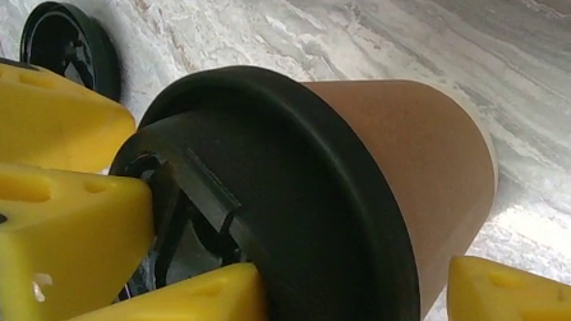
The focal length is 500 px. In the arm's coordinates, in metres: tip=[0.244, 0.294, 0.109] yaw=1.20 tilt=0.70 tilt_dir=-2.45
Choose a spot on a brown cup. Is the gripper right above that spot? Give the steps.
Brown cup: at (432, 152)
Going straight down, the gripper lands at: (358, 284)
Offset right in the picture ≈ -0.006 m, ignoring height (the point only appears right of the landing spot because of the viewpoint)
Offset up in the picture ≈ 0.016 m
Picture right, in the arm's axes = (cos(yaw), sin(yaw)) = (cos(1.20), sin(1.20)) = (0.362, 0.932)
Picture up, in the arm's axes = (-sin(yaw), cos(yaw)) = (-0.932, 0.362)
Move = offset right × picture right + offset up × picture up = -0.006 × (0.362, 0.932) + 0.016 × (-0.932, 0.362) = (-0.017, 0.000) m
Target = tip + move = (0.244, 0.294) + (-0.017, 0.000) = (0.227, 0.294) m
Length of the move = √((-0.017)² + 0.000²) = 0.017 m
Lined up (within 0.02 m)? 0.017 < 0.02, so yes
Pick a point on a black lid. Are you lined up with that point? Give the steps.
Black lid: at (65, 42)
Going straight down, the gripper lands at: (358, 284)
Offset right in the picture ≈ -0.289 m
Offset up in the picture ≈ 0.047 m
Picture right, in the arm's axes = (cos(yaw), sin(yaw)) = (cos(1.20), sin(1.20)) = (0.362, 0.932)
Picture up, in the arm's axes = (-sin(yaw), cos(yaw)) = (-0.932, 0.362)
Move = offset right × picture right + offset up × picture up = -0.289 × (0.362, 0.932) + 0.047 × (-0.932, 0.362) = (-0.148, -0.252) m
Target = tip + move = (0.244, 0.294) + (-0.148, -0.252) = (0.096, 0.042) m
Length of the move = √((-0.148)² + (-0.252)²) = 0.292 m
Lined up (within 0.02 m)? 0.292 ≥ 0.02, so no
